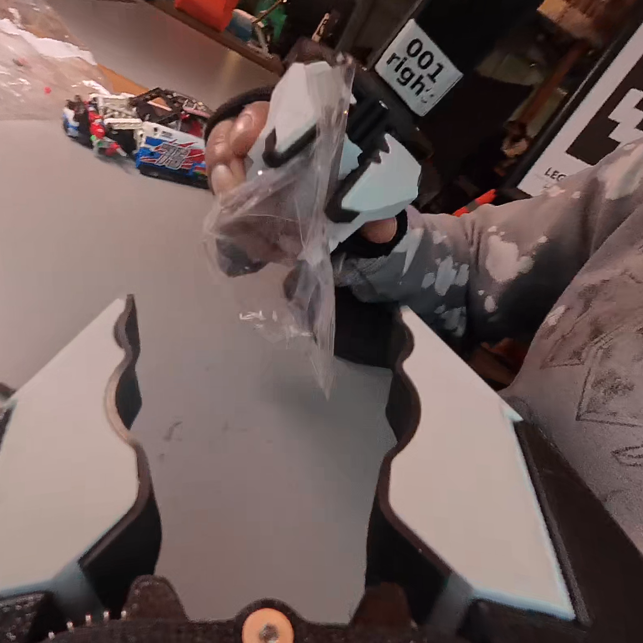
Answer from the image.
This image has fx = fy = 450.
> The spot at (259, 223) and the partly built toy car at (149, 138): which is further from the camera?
The partly built toy car at (149, 138).
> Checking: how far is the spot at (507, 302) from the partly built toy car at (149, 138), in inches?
Approximately 15.6 in.
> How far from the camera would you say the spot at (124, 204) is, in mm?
Approximately 410 mm.
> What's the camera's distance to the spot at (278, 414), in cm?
Approximately 29.1 cm.
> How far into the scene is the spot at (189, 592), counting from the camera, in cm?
Approximately 17.4 cm.
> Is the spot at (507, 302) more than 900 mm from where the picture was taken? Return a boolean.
False
